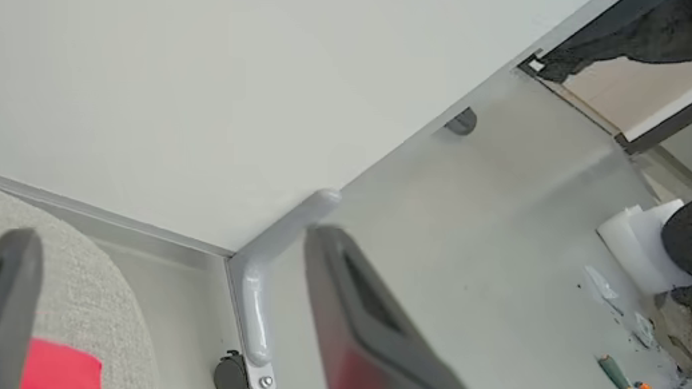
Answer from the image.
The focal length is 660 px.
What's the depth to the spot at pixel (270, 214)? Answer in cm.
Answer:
83.7 centimetres
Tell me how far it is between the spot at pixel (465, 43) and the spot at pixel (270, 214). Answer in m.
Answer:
0.300 metres
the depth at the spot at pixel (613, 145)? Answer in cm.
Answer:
391.0 centimetres
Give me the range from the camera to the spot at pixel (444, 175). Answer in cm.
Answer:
204.7 centimetres
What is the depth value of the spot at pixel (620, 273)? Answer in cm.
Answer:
265.7 centimetres
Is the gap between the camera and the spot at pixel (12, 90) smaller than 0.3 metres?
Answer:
no
